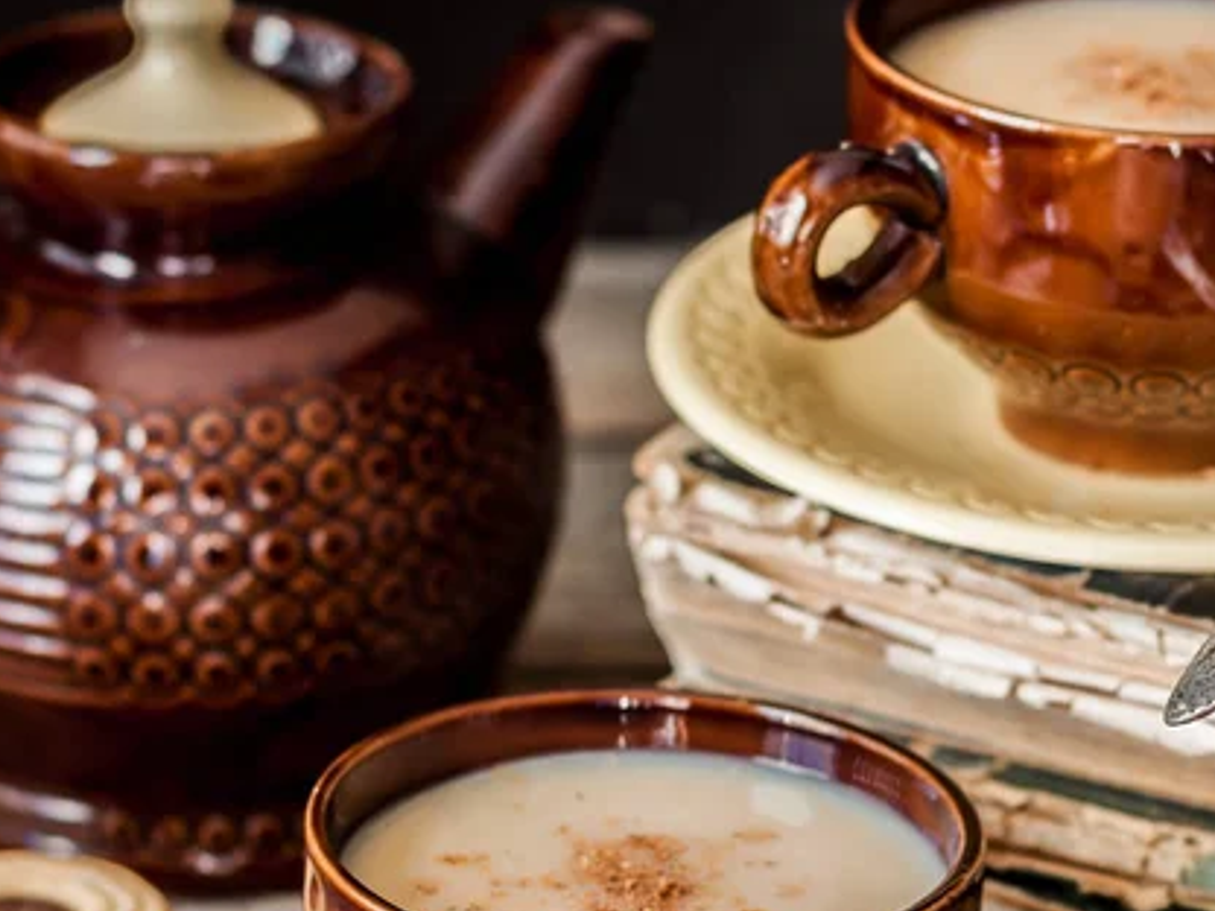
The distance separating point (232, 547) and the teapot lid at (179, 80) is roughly 8.5 centimeters.
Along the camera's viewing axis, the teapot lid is 80.3 centimeters out.
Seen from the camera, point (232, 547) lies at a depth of 78.8 centimeters.
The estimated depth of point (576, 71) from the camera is 85.4 centimeters.
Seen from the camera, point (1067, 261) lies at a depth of 73.4 centimeters.
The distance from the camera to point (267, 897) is 82.8 centimeters.
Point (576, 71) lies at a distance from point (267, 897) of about 16.7 centimeters.
